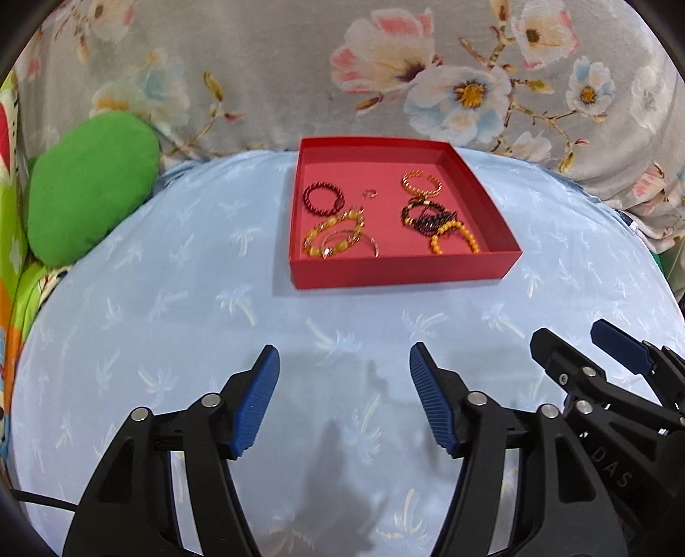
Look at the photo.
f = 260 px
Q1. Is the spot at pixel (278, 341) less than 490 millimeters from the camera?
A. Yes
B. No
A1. A. Yes

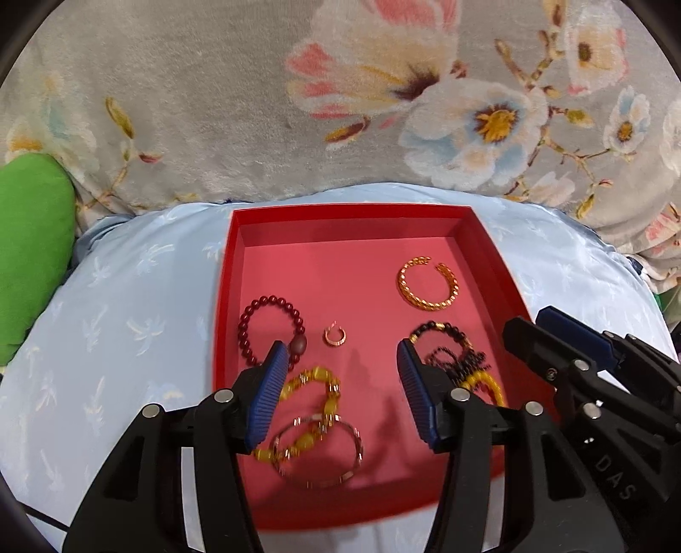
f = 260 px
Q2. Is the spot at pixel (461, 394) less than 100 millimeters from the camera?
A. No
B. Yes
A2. B. Yes

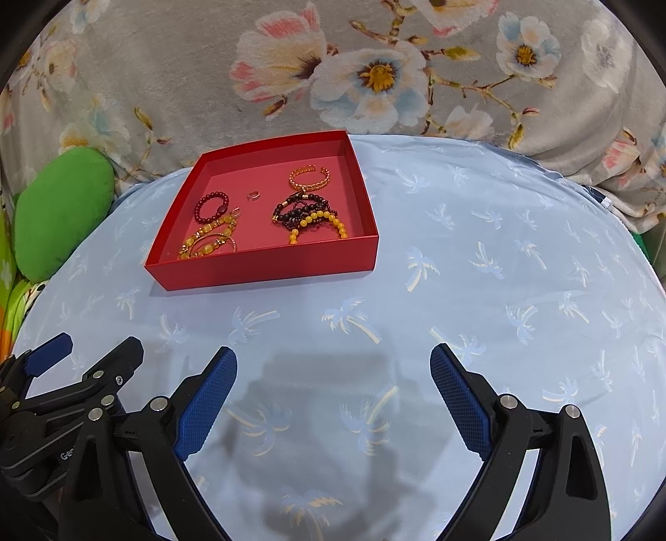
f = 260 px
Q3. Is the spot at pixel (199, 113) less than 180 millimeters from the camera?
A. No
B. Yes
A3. A. No

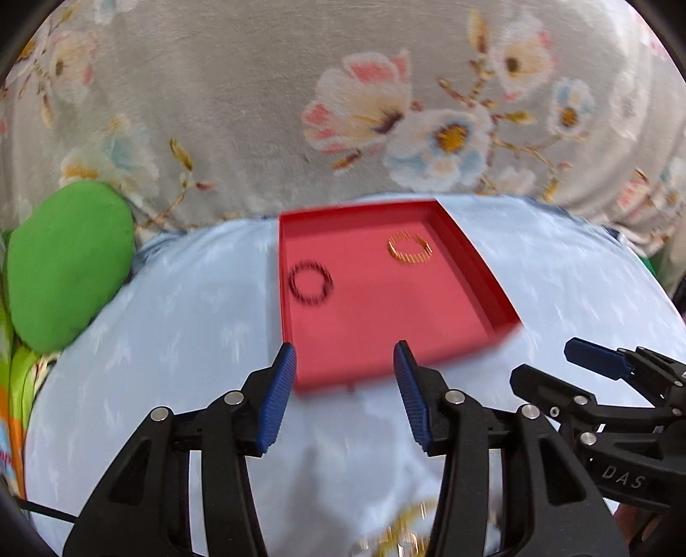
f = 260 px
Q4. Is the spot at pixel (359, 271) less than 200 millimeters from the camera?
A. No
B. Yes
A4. A. No

